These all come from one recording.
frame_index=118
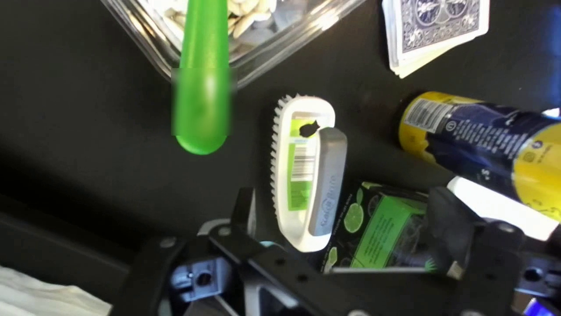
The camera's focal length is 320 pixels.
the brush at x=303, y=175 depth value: 0.223 meters
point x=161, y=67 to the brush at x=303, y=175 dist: 0.118 meters
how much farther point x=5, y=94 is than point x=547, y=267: 0.062 meters
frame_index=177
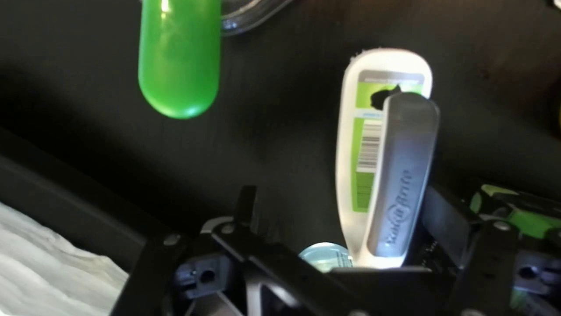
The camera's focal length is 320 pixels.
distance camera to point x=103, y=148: 0.190 meters
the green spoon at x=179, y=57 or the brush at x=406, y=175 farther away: the brush
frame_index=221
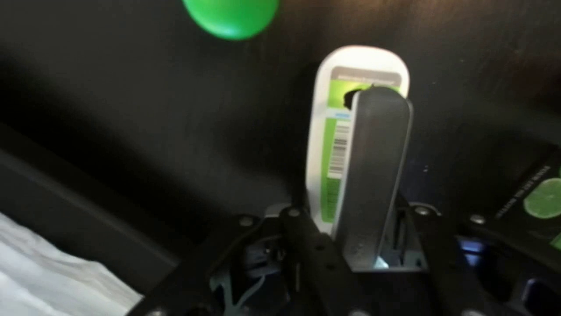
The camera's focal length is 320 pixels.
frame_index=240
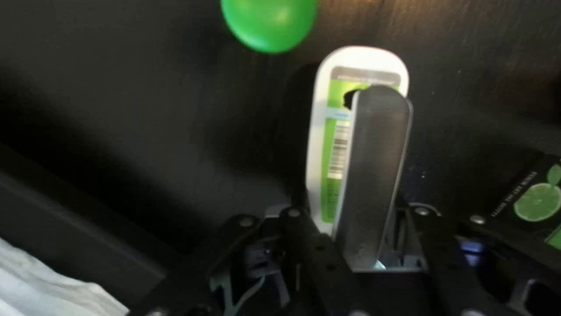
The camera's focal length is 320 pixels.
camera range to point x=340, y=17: 0.155 meters
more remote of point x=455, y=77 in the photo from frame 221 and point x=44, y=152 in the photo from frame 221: point x=455, y=77 in the photo from frame 221
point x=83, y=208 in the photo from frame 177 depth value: 0.165 meters
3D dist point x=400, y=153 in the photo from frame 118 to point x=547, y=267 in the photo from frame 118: 0.186 meters
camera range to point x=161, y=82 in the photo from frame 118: 0.199 meters
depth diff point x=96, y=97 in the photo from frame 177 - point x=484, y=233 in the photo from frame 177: 0.066 meters
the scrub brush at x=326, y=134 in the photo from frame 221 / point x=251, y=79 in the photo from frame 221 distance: 0.047 meters
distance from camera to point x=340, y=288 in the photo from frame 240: 0.078 meters
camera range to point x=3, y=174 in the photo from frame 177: 0.155 meters
